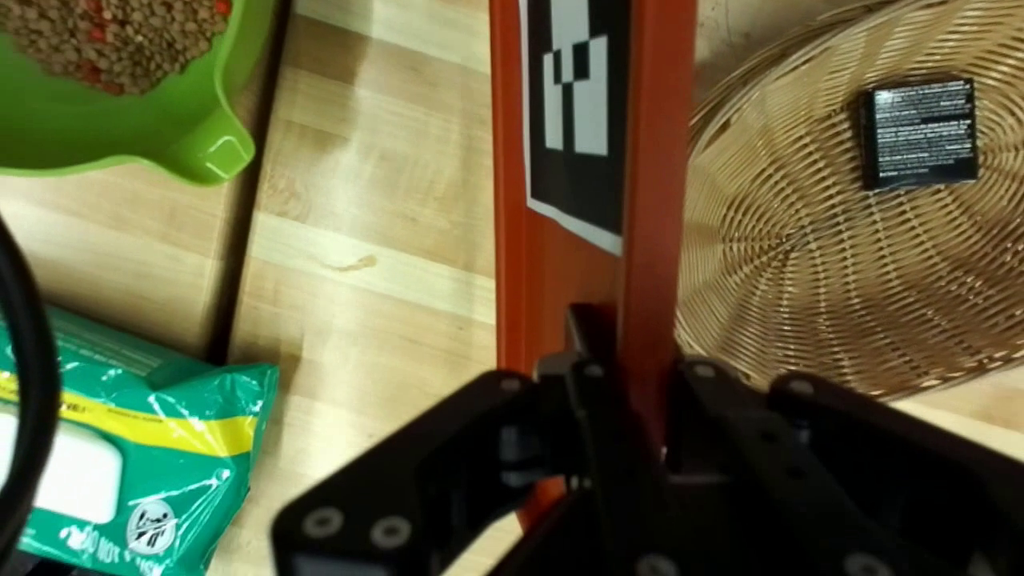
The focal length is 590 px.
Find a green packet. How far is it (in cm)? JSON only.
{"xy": [160, 449], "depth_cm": 31.6}
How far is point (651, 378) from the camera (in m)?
0.125
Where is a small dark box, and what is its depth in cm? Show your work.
Position in the image: (923, 135)
Opposite edges: (912, 82), (923, 185)
Apparent size = √((923 - 912)² + (185 - 82)²) = 104 px
True size ≈ 4.7 cm
Depth = focal length · true size / apparent size = 590 · 4.7 / 104 = 26.7 cm
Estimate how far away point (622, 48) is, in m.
0.110
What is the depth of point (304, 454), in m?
0.367
